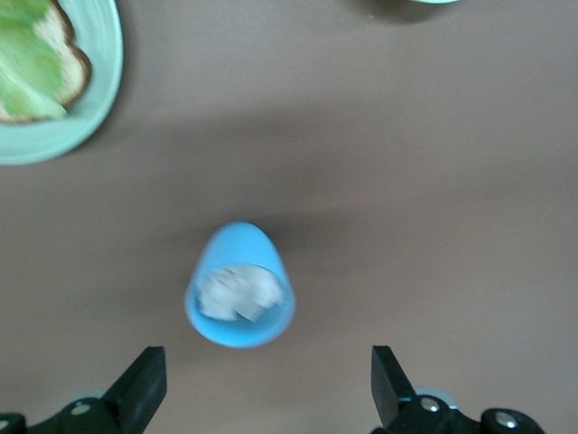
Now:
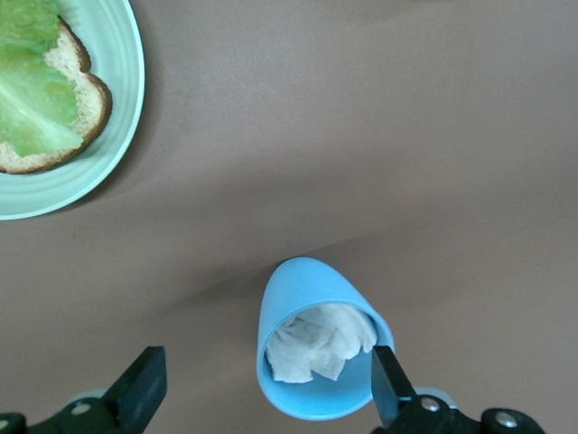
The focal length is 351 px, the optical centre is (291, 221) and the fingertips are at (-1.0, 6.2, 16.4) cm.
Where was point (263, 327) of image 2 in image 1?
[197, 275]
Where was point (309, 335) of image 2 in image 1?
[236, 286]
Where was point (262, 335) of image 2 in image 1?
[194, 281]
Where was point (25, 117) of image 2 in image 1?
[15, 84]
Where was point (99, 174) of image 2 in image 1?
[77, 133]
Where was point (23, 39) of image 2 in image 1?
[15, 10]
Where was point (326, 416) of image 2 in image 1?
[241, 345]
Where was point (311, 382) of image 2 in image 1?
[234, 321]
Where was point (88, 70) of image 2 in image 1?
[72, 43]
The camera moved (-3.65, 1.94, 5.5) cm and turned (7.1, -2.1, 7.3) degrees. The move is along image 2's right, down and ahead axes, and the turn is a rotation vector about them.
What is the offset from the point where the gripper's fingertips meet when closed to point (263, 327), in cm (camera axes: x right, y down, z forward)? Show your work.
Match in image 1: (197, 275)
Lens distortion: small
Without the rotation = (197, 275) rotated by (-7.1, 2.1, -7.3) degrees = (219, 331)
Disparity in x = 219 - 263 = -44 px
Pixels from centre = 219 - 291 = -72 px
Depth = (focal length * move right - pixels from centre * move ahead) / disparity = (351 * (-3.65) - (-72) * 5.5) / (-44) = (-1281.15 - (-396)) / (-44) = -885.15 / (-44) = 20.1 cm
Right of the camera = (x - centre x) * depth / focal length = (263 - 291) * 20.1 / 351 = -1.6 cm
Down from the camera = (y - centre y) * depth / focal length = (327 - 221) * 20.1 / 351 = 6.1 cm
Offset = (right, down, depth) - fingertips = (-1.6, 6.1, 20.1) - (-1.0, 6.2, 16.4) = (-0.6, -0.1, 3.7) cm
Would closing now pinch that exact spot? no
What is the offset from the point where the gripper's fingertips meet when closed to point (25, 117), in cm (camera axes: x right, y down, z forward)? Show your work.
Match in image 1: (15, 84)
Lens distortion: small
Without the rotation = (15, 84) rotated by (-7.1, 2.1, -7.3) degrees = (32, 168)
Disparity in y = 168 - 117 = 51 px
Pixels from centre = 168 - 221 = -53 px
Depth = (focal length * move down - pixels from centre * move ahead) / disparity = (351 * 1.94 - (-53) * 5.5) / 51 = (680.94 - (-291.5)) / 51 = 972.44 / 51 = 19.1 cm
Right of the camera ≈ -14.7 cm
Down from the camera ≈ -5.7 cm
Offset = (right, down, depth) - fingertips = (-14.7, -5.7, 19.1) - (-1.0, 6.2, 16.4) = (-13.7, -11.9, 2.7) cm
Would closing now pinch that exact spot? no
